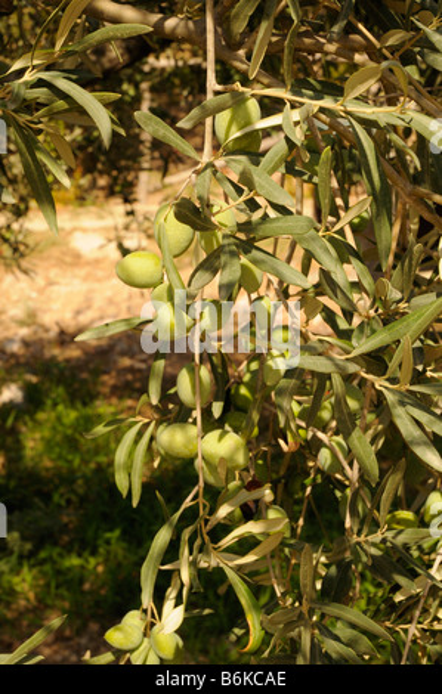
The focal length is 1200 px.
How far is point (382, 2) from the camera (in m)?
0.629
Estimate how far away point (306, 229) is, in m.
0.498
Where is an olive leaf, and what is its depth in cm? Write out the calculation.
Position in the image: (354, 431)
Edges: (331, 374), (374, 483)
Size in the image = sqrt((374 - 331)^2 + (483 - 374)^2) = 117 px
Physical size: about 5.3 cm
Distance from the camera = focal length * physical size / size in the image = 1200 * 5.3 / 117 = 54.4 cm
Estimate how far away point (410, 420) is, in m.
0.522
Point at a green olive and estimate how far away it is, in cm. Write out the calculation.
Position in the image: (237, 124)
Edges: (231, 151), (249, 96)
Size in the image = sqrt((249 - 231)^2 + (151 - 96)^2) = 58 px
Physical size: about 2.5 cm
Distance from the camera = focal length * physical size / size in the image = 1200 * 2.5 / 58 = 51.7 cm
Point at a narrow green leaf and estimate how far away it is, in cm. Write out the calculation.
Position in the image: (376, 191)
Edges: (352, 118), (385, 268)
Size in the image = sqrt((385 - 352)^2 + (268 - 118)^2) = 154 px
Physical size: about 6.7 cm
Distance from the camera = focal length * physical size / size in the image = 1200 * 6.7 / 154 = 52.2 cm
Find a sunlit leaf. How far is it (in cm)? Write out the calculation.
Position in the image: (247, 610)
Edges: (226, 566), (256, 650)
Size in the image = sqrt((256 - 226)^2 + (650 - 566)^2) = 89 px
Physical size: about 4.0 cm
Distance from the camera = focal length * physical size / size in the image = 1200 * 4.0 / 89 = 53.9 cm
